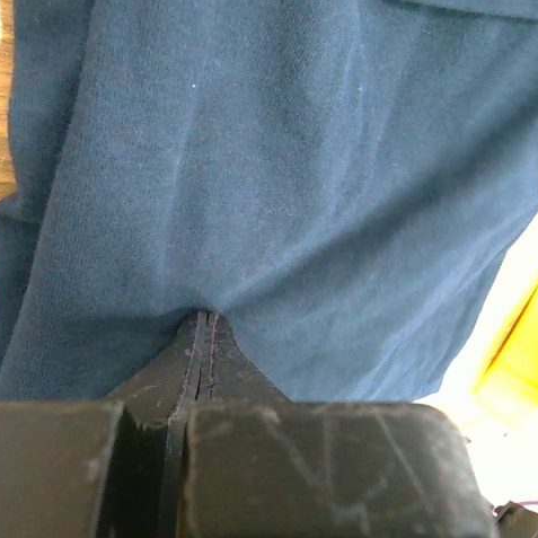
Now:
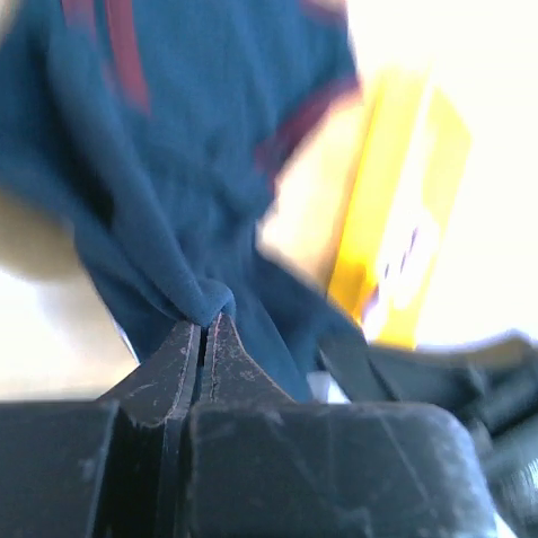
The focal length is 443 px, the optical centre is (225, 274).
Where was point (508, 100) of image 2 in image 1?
out of view
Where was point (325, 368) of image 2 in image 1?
out of view
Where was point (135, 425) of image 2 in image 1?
on the gripper
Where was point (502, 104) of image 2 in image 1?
out of view
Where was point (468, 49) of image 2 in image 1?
out of view
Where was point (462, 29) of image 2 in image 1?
out of view
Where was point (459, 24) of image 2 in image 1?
out of view
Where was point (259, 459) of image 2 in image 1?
on the gripper
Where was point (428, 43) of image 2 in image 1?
out of view
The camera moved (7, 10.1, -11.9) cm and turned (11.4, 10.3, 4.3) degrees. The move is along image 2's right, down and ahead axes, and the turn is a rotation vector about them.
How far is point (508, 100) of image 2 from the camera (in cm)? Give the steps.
Same point in image 1: out of view, so can't triangulate
Depth by eye ≈ 71.8 cm
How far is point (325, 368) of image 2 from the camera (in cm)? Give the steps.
Same point in image 1: out of view, so can't triangulate
Depth by eye ≈ 26.7 cm
